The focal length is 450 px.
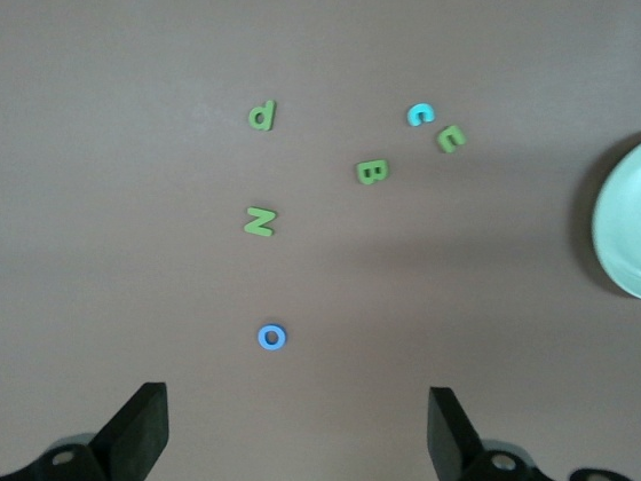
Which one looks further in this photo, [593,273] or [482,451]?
[593,273]

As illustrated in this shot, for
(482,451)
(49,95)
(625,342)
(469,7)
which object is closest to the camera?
(482,451)

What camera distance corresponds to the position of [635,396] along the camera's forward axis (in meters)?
0.547

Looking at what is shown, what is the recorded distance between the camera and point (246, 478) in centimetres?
59.1

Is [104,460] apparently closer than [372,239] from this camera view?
Yes

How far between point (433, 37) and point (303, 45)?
138mm

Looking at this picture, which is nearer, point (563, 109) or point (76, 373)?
point (563, 109)

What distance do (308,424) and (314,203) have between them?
286mm

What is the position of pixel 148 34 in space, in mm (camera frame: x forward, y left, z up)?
(477, 185, 221)

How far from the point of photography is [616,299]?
521 millimetres

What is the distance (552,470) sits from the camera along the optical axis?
572mm

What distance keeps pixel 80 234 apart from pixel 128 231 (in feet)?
0.191

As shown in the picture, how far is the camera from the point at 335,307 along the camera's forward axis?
1.755ft

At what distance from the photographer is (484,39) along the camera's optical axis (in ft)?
1.527

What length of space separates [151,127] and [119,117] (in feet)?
0.122

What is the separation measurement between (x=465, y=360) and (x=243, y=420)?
29.3 centimetres

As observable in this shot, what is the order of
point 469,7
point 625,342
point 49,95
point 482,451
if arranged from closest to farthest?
point 482,451
point 469,7
point 49,95
point 625,342

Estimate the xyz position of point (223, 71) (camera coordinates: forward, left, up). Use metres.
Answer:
(0.482, 0.105, 0.184)

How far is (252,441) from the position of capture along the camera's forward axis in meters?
0.578

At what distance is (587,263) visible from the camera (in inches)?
20.20

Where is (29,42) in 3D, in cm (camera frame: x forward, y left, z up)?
(48.2, 31.7, 21.5)

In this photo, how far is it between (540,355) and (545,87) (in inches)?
12.41

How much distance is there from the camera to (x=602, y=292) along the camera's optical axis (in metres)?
0.520
